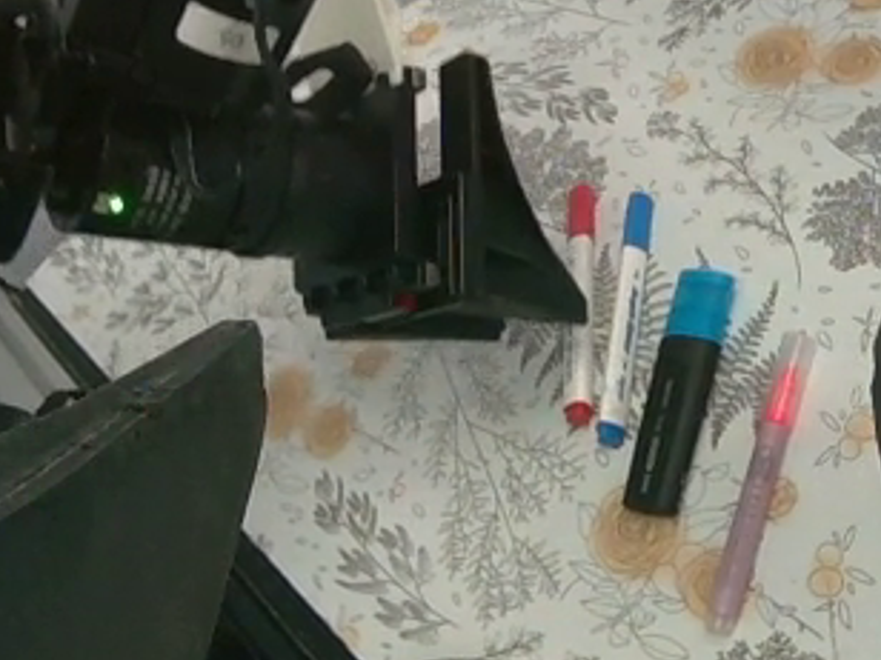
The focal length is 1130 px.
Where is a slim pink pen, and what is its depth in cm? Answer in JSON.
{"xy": [796, 350], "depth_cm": 44.9}
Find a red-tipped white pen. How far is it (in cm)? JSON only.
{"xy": [582, 207], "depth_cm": 55.0}
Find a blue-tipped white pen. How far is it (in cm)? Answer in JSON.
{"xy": [639, 221], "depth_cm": 52.5}
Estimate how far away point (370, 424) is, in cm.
53.9
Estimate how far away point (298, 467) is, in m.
0.544
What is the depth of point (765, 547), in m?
0.425
